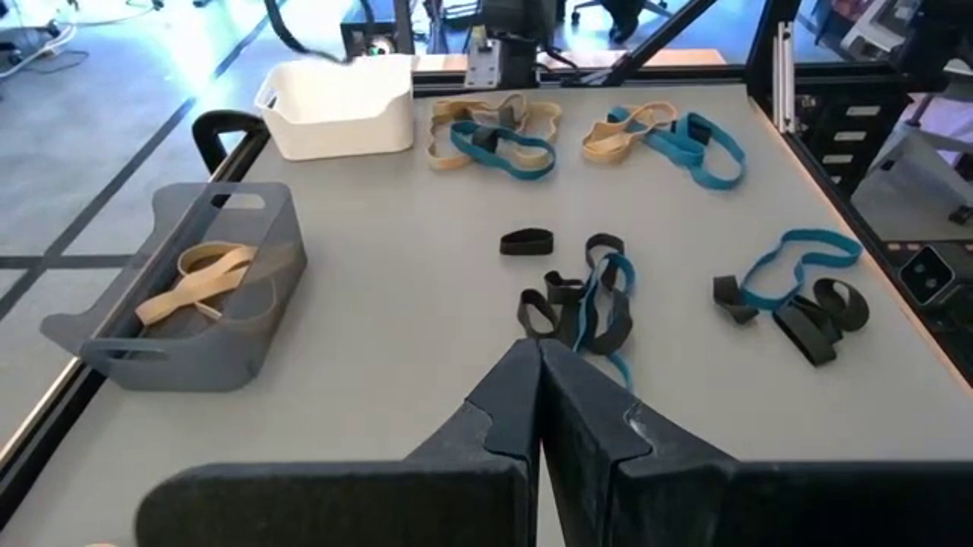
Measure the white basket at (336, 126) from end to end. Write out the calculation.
Actual span ≈ 18.5 cm
Endpoints: (261, 112), (411, 104)
Apparent span = √((411 - 261)² + (112 - 104)²) = 150 px
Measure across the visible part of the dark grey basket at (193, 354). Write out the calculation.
Actual span ≈ 21.4 cm
Endpoints: (118, 383), (288, 190)
Apparent span = √((288 - 118)² + (383 - 190)²) = 257 px
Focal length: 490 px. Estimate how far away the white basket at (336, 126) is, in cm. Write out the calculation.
Distance from the camera = focal length × actual span / apparent span = 490 × 18.5 / 150 = 60.4 cm
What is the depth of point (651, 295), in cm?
46.0
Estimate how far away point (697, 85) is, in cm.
75.9
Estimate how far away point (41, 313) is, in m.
1.625
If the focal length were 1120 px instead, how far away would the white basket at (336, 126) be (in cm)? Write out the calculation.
Distance from the camera = focal length × actual span / apparent span = 1120 × 18.5 / 150 = 138.1 cm
